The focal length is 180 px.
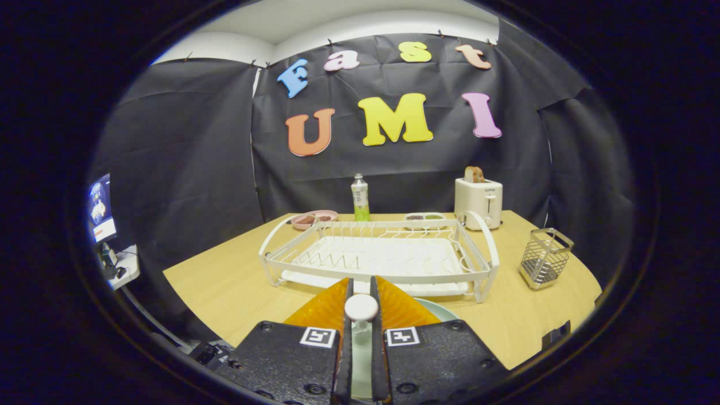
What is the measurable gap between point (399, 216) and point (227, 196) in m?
0.92

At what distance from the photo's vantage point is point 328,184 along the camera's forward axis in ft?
3.09

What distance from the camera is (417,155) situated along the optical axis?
32.35 inches

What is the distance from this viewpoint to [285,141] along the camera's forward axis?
0.95m

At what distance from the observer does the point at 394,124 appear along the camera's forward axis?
2.691ft

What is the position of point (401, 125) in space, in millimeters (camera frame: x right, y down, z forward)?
(202, -434, 812)

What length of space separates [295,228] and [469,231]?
0.65 metres

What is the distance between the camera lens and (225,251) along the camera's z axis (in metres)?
0.50

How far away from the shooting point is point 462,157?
76.1 cm

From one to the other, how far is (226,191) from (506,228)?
51.50 inches

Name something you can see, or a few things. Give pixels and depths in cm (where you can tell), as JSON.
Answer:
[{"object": "white wire dish rack", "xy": [378, 256]}, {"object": "white spoon", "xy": [361, 307]}, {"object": "green bottle", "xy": [360, 198], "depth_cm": 67.0}, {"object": "metal mesh basket", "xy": [544, 257]}, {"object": "pale green plate", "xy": [439, 309], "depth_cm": 19.8}, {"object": "pink bowl", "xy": [317, 213], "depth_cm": 82.0}]

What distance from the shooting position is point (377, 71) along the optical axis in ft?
2.50

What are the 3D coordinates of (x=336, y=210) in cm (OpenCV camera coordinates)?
(-12.2, 4.7, 95.2)

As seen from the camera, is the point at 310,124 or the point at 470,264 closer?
the point at 470,264

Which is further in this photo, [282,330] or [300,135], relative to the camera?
[300,135]

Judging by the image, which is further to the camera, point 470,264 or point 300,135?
point 300,135

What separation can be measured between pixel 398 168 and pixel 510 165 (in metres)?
0.61

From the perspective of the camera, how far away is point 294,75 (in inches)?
33.62
